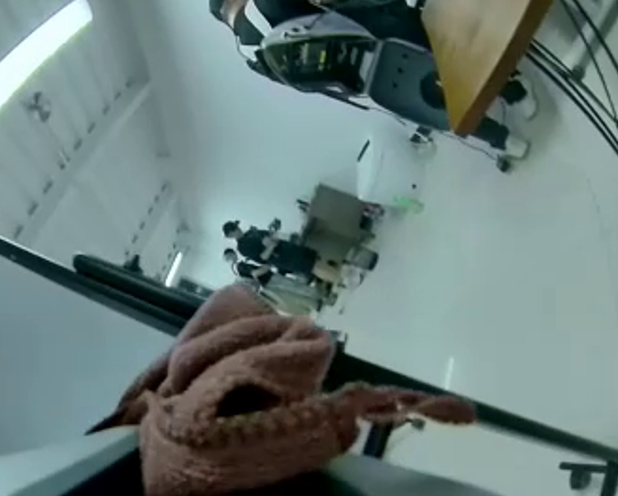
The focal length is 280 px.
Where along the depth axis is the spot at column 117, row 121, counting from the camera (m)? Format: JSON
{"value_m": 2.06}
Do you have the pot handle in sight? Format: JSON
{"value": false}
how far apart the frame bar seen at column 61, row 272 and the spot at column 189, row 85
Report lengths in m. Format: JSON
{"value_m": 2.84}
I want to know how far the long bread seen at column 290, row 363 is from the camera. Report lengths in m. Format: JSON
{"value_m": null}
